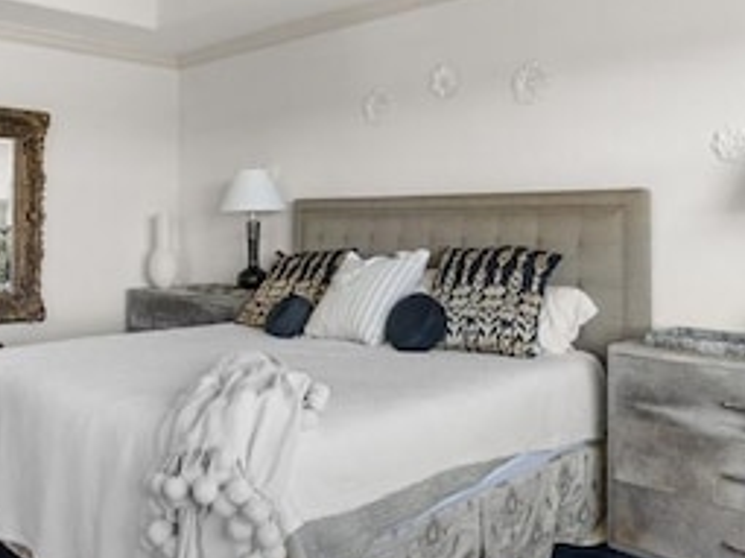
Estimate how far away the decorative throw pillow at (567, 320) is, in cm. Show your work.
Endpoints: (562, 286), (562, 354)
Real size ~ 28.1 cm
Apparent size = 354 - 286 = 68 px
Focal length ~ 790 px
Depth = focal length * real size / apparent size = 790 * 28.1 / 68 = 326.5 cm
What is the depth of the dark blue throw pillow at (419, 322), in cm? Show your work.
Endpoints: (384, 322), (448, 322)
Real size ~ 26.9 cm
Apparent size = 448 - 384 = 64 px
Depth = focal length * real size / apparent size = 790 * 26.9 / 64 = 332.0 cm
